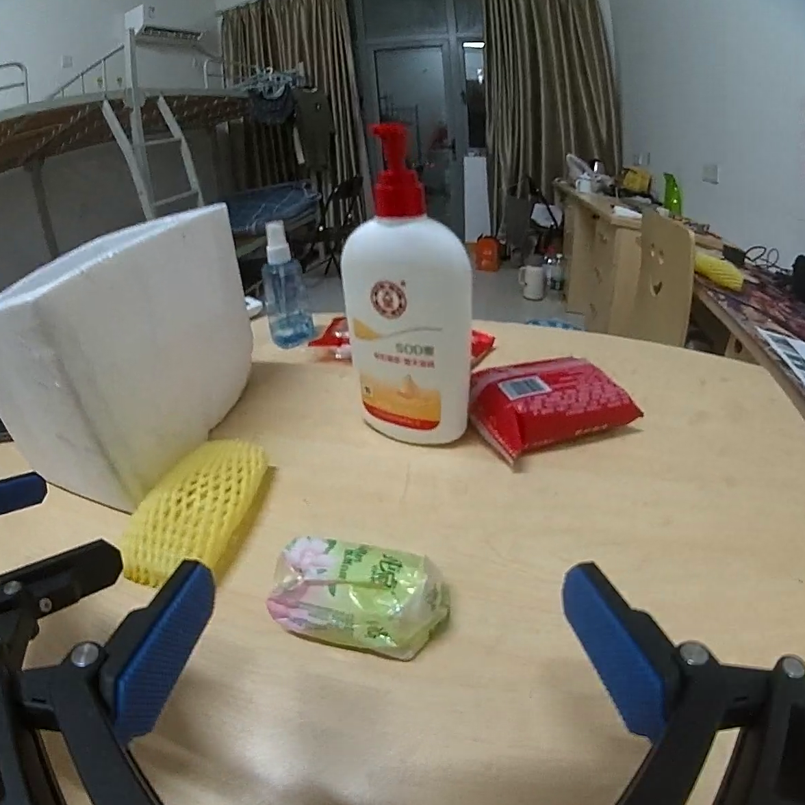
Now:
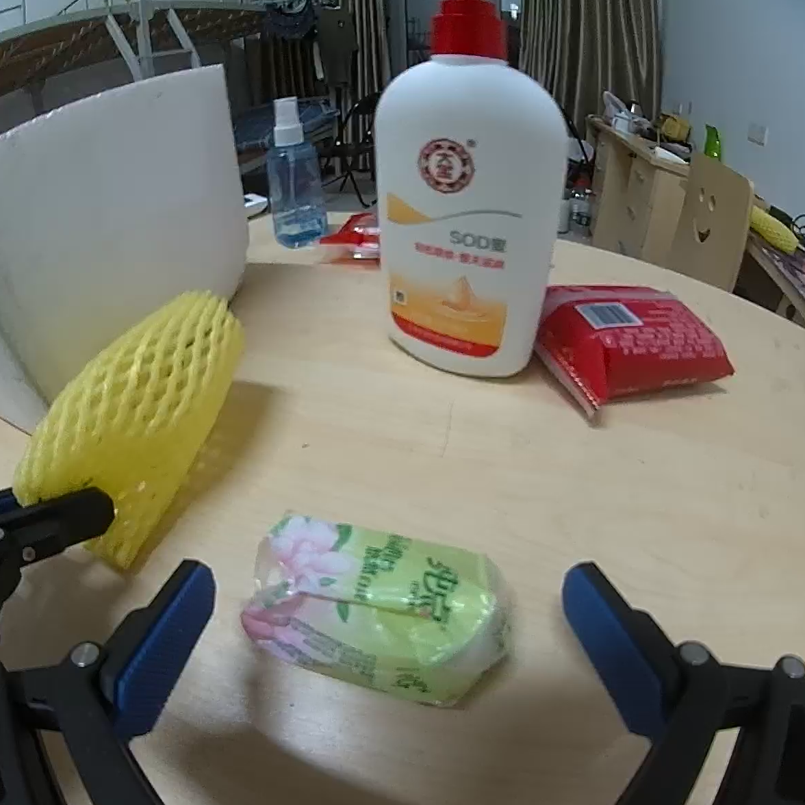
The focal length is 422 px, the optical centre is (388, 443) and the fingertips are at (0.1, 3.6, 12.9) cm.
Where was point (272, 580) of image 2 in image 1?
[286, 580]
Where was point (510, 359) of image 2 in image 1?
[448, 430]
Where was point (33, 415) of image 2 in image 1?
[97, 482]
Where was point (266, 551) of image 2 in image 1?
[282, 561]
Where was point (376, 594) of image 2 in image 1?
[351, 575]
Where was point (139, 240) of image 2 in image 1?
[177, 351]
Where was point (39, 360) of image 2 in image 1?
[114, 440]
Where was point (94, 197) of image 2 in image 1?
[144, 319]
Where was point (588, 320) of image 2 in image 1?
[506, 394]
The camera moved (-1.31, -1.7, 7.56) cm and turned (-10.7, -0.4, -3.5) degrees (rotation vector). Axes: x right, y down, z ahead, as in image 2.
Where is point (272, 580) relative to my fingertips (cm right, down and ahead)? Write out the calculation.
Same point in image 1: (286, 580)
Lens distortion: small
Without the rotation = (286, 580) rotated by (10.7, 0.4, 3.5) degrees = (288, 491)
Parallax in y = 491 - 580 = -89 px
Pixels from centre = 491 - 443 = 48 px
Depth = (focal length · move down - pixels from centre · move ahead) / parallax = (422 · (-1.7) - 48 · 7.56) / (-89) = (-717.4 - 362.88) / (-89) = -1080.28 / (-89) = 12.1 cm
Right of the camera ≈ -3.6 cm
Down from the camera ≈ 4.2 cm
From the fingertips = (right, down, depth) - fingertips = (-3.6, 4.2, 12.1) - (0.1, 3.6, 12.9) = (-3.7, 0.6, -0.8) cm
Between the fingers? maybe
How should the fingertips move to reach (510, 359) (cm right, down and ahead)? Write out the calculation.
Same point in image 1: (448, 430)
Lens distortion: too large to triangulate
Estimated depth ≈ 18.9 cm
Right of the camera ≈ 5.7 cm
Down from the camera ≈ -4.0 cm
From the fingertips = (right, down, depth) - fingertips = (5.7, -4.0, 18.9) - (0.1, 3.6, 12.9) = (5.6, -7.6, 6.0) cm
Between the fingers? no
